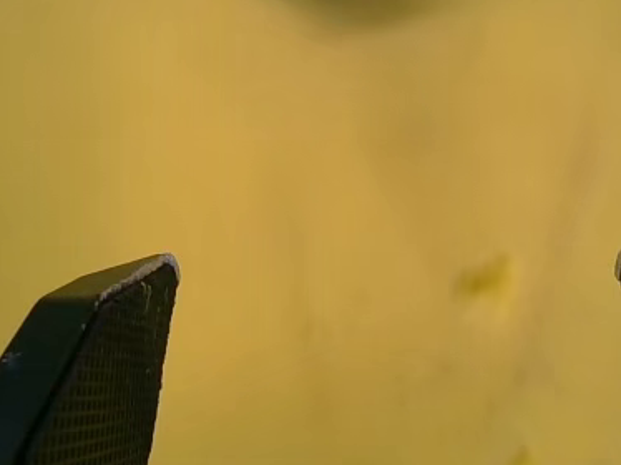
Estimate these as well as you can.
**Question:** What's the distance from my viewpoint to the point at (495, 223)?
**Answer:** 17.9 cm.

**Question:** What is the depth value of the point at (19, 409)?
**Answer:** 6.2 cm.

**Question:** need distance the point at (586, 171) to the point at (522, 399)
**Answer:** 7.0 cm.

**Question:** Tell me whether the point at (329, 391) is closer to the camera than the point at (327, 20).
**Answer:** Yes.

**Question:** How much distance separates the camera from the point at (522, 399)?
**Answer:** 16.3 cm.

**Question:** Give an estimate of the distance between the point at (19, 409) and the point at (503, 416).
**Answer:** 12.9 cm.

**Question:** Tell me the distance from the camera to the point at (586, 171).
**Answer:** 18.5 cm.

**Question:** Could you estimate how far the point at (503, 416) is from the camera?
**Answer:** 16.2 cm.

